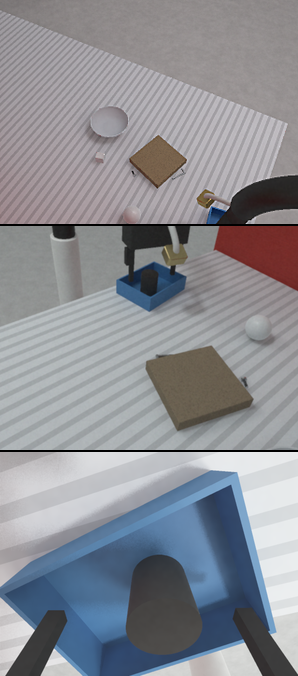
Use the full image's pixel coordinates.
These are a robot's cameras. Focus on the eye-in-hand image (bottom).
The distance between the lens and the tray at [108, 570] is 15.4 centimetres.
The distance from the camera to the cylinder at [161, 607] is 10.2 centimetres.
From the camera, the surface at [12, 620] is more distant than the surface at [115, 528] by 7.2 centimetres.
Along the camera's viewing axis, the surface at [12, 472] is 12.3 centimetres out.
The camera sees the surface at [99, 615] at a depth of 17.6 centimetres.
